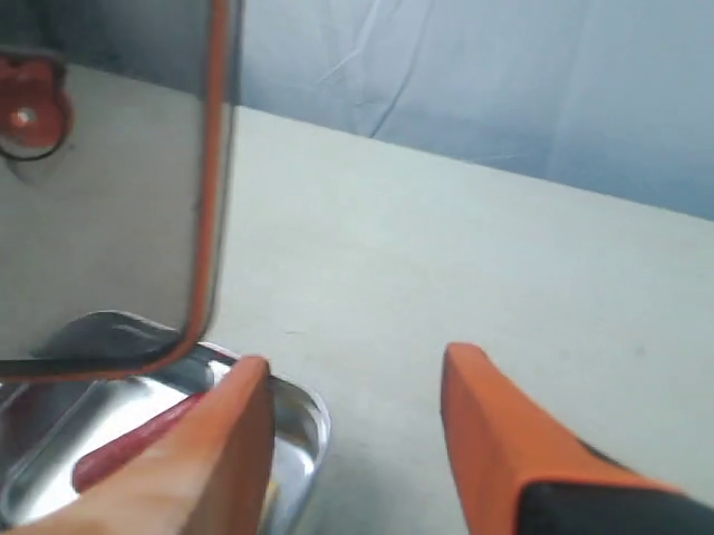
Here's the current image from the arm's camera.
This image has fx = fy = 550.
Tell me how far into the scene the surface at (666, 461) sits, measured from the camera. 38.2 cm
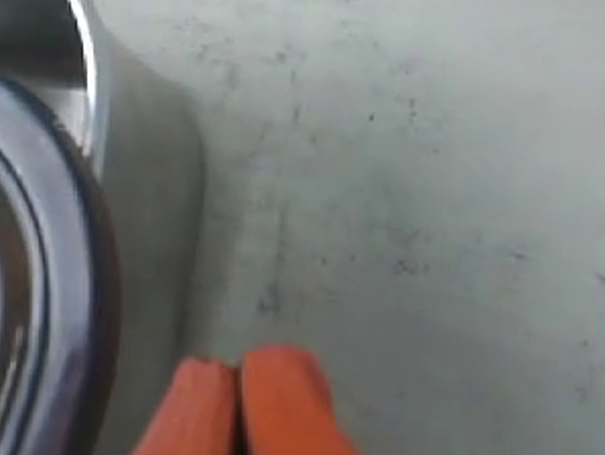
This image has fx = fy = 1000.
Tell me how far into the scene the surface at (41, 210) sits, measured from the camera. 13.1 cm
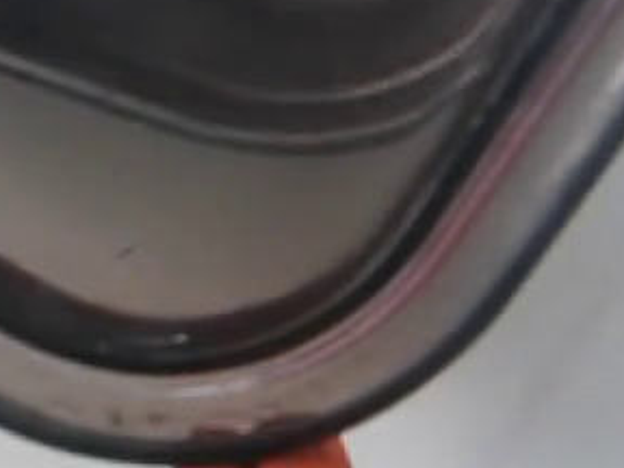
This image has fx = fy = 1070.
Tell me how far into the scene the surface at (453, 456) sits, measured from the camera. 18.9 cm
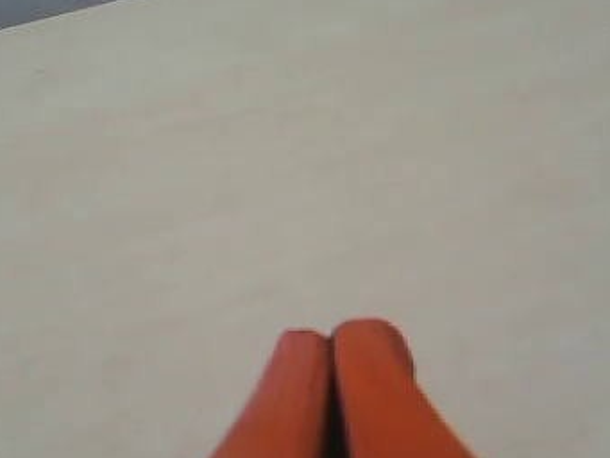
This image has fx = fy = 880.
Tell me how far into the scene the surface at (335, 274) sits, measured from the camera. 39.5 cm
